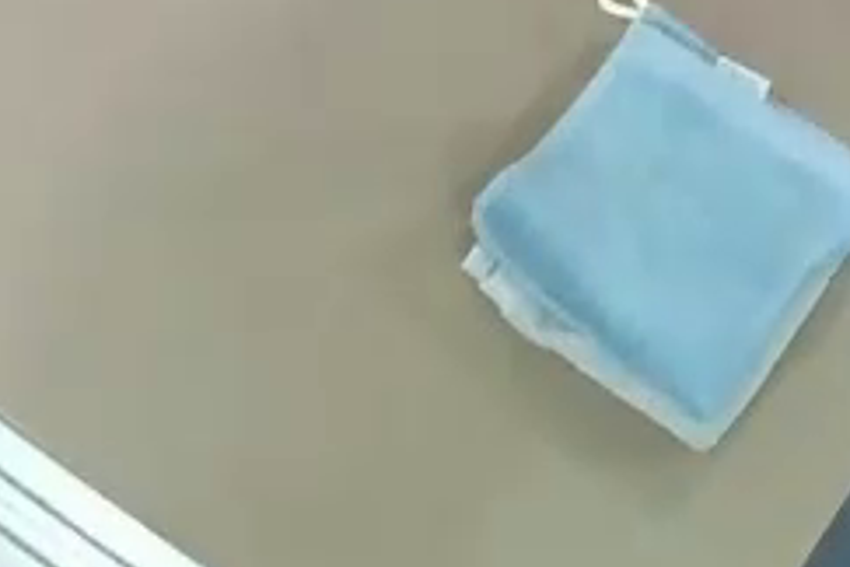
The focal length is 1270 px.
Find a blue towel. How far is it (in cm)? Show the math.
Position in the image: (662, 239)
Edges: (569, 358), (769, 92)
Span in the image = sqrt((769 - 569)**2 + (358 - 92)**2) = 333 px
True span ~ 18.7 cm
Distance from the camera = focal length * true span / span in the image = 1270 * 18.7 / 333 = 71.3 cm
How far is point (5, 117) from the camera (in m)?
0.663
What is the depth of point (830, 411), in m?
0.721
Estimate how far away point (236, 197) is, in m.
0.679
